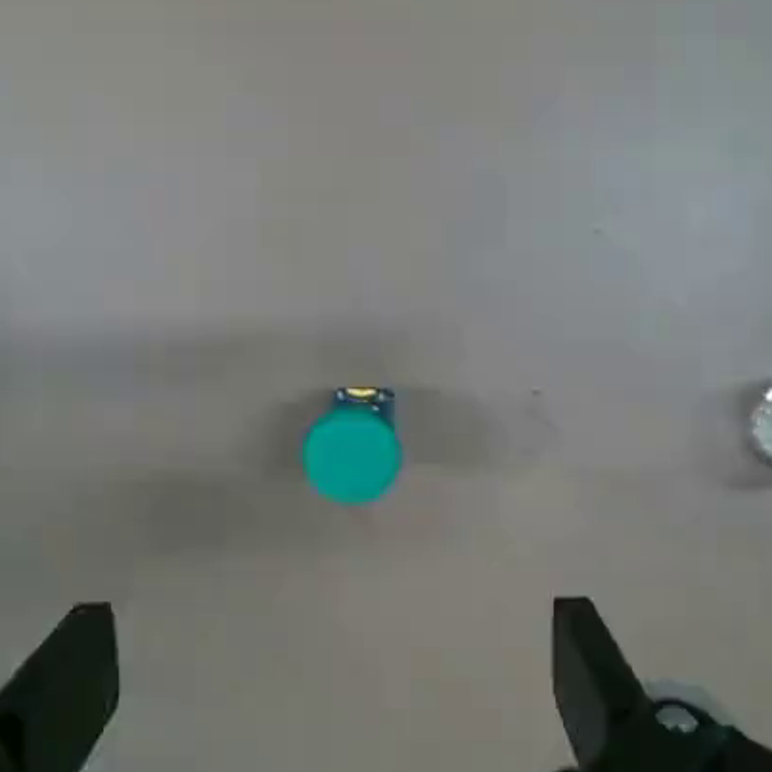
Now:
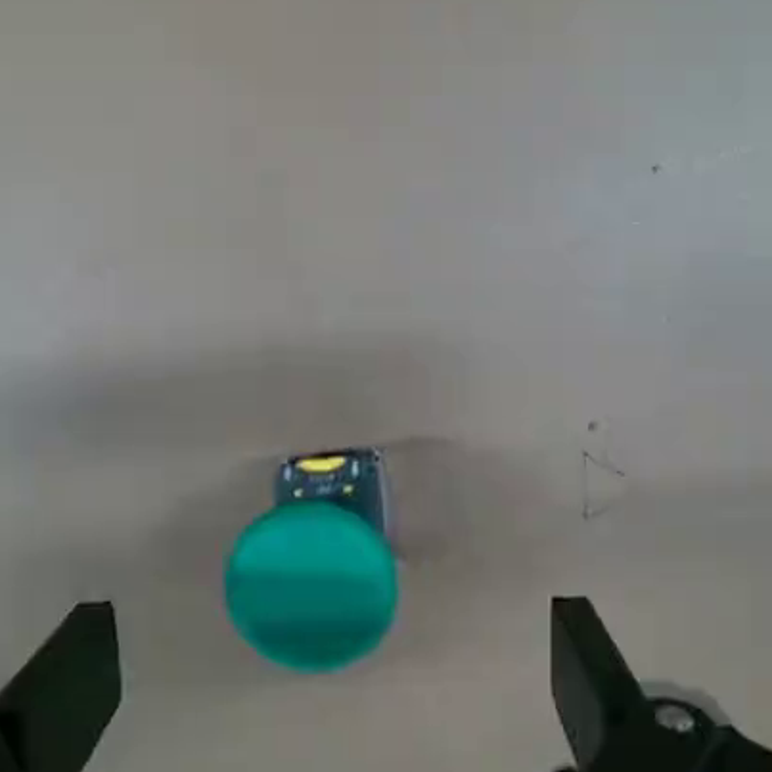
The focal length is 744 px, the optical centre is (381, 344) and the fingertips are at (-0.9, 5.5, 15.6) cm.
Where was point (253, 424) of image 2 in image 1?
[314, 365]
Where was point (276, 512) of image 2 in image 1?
[333, 415]
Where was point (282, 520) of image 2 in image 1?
[337, 420]
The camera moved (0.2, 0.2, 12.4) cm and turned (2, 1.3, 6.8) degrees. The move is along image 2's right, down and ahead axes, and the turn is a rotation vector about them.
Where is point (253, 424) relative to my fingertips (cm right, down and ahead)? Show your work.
In image 1: (314, 365)
Lens distortion: small
Without the rotation = (314, 365) rotated by (-2, -1.3, -6.8) degrees = (301, 400)
Disparity in x = 301 - 253 = 48 px
Pixels from centre = 301 - 381 = -80 px
Depth = (focal length * move right - pixels from centre * move ahead) / disparity = (744 * 0.2 - (-80) * 12.4) / 48 = (148.8 - (-992)) / 48 = 1140.8 / 48 = 23.8 cm
Right of the camera = (x - centre x) * depth / focal length = (253 - 381) * 23.8 / 744 = -4.1 cm
Down from the camera = (y - centre y) * depth / focal length = (424 - 344) * 23.8 / 744 = 2.6 cm
Offset = (right, down, depth) - fingertips = (-4.1, 2.6, 23.8) - (-0.9, 5.5, 15.6) = (-3.2, -2.9, 8.2) cm
Is that point where the fingertips would close? no
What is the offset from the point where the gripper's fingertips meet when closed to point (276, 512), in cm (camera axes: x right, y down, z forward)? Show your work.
In image 1: (333, 415)
Lens distortion: small
Without the rotation = (333, 415) rotated by (-2, -1.3, -6.8) degrees = (326, 448)
Disparity in y = 448 - 512 = -64 px
Pixels from centre = 448 - 344 = 104 px
Depth = (focal length * move down - pixels from centre * move ahead) / disparity = (744 * 0.2 - 104 * 12.4) / (-64) = (148.8 - 1289.6) / (-64) = -1140.8 / (-64) = 17.8 cm
Right of the camera = (x - centre x) * depth / focal length = (276 - 381) * 17.8 / 744 = -2.5 cm
Down from the camera = (y - centre y) * depth / focal length = (512 - 344) * 17.8 / 744 = 4.0 cm
Offset = (right, down, depth) - fingertips = (-2.5, 4.0, 17.8) - (-0.9, 5.5, 15.6) = (-1.6, -1.5, 2.2) cm
Is that point where the fingertips would close? no
